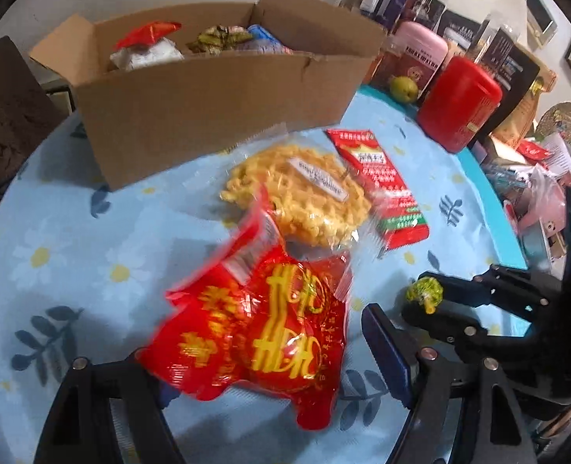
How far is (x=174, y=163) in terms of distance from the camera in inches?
6.00

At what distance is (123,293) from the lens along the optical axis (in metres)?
0.104

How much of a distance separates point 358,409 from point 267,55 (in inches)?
8.18

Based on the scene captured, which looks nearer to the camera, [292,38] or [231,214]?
[231,214]

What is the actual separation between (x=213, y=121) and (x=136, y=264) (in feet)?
0.329

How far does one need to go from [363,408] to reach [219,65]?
8.06 inches

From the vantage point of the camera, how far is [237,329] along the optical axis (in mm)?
80

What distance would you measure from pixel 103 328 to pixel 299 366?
10.1 cm

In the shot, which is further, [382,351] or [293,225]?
[293,225]

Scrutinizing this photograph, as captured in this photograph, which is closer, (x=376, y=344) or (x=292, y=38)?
(x=376, y=344)

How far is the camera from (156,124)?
4.53 inches

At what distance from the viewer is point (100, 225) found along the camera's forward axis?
0.119m

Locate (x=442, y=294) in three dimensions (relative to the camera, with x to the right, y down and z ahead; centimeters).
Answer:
(11.4, 4.4, 14.3)

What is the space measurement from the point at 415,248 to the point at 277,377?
0.155m

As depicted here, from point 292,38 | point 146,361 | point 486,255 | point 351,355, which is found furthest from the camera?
point 292,38

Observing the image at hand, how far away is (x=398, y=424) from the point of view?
9.9cm

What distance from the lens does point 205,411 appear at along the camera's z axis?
87 millimetres

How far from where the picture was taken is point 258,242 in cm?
10.2

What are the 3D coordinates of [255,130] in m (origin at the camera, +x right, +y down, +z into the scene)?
(-0.023, -0.079, 0.172)

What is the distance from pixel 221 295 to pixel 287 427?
3.07 inches

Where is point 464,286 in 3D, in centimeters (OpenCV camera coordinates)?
(12.4, 3.6, 12.9)

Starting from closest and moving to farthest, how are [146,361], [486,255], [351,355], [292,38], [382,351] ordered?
[146,361] → [382,351] → [351,355] → [486,255] → [292,38]

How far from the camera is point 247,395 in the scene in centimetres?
9.6
